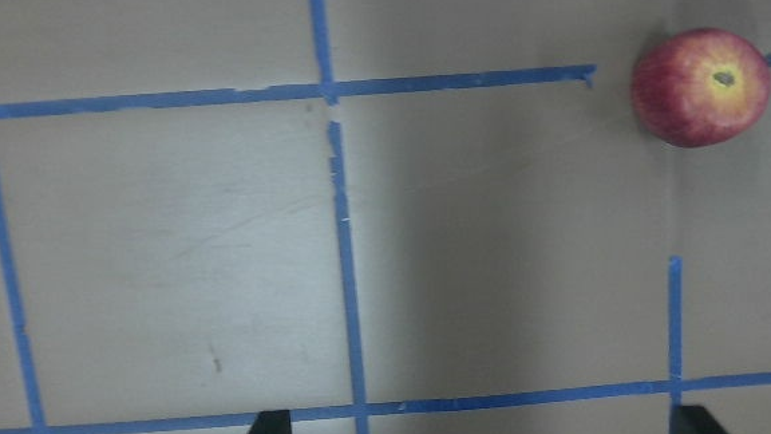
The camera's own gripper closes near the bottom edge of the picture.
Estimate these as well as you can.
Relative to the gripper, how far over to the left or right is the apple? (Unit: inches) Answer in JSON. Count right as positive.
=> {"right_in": 5.8}
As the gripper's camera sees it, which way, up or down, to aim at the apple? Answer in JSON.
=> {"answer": "up"}
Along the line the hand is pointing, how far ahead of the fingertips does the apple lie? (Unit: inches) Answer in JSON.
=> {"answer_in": 8.7}
